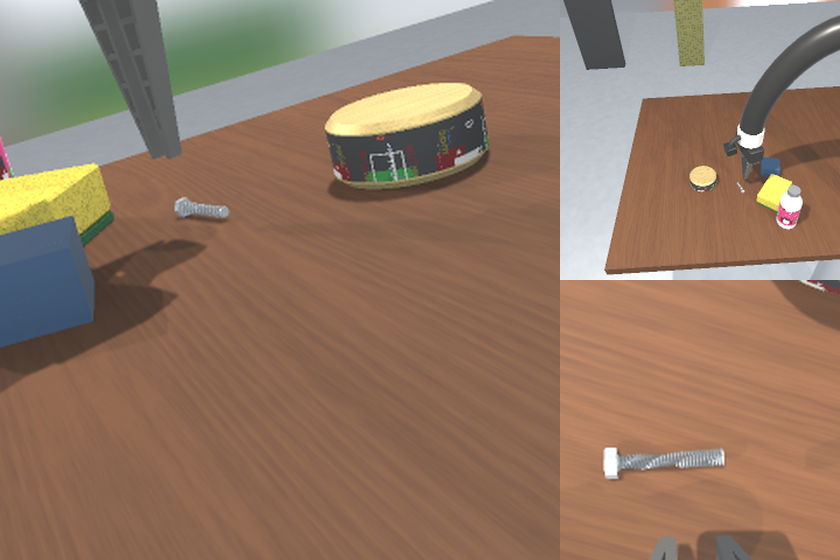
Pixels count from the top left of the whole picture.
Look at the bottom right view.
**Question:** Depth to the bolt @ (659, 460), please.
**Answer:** 170 mm

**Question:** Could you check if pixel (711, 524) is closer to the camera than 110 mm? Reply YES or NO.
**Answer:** NO

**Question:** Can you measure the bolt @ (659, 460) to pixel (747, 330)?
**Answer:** 54 mm

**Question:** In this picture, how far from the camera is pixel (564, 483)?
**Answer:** 173 mm

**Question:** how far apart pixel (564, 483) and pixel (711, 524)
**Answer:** 54 mm

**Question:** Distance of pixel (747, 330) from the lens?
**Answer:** 173 mm

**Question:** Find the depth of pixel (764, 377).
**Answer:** 177 mm

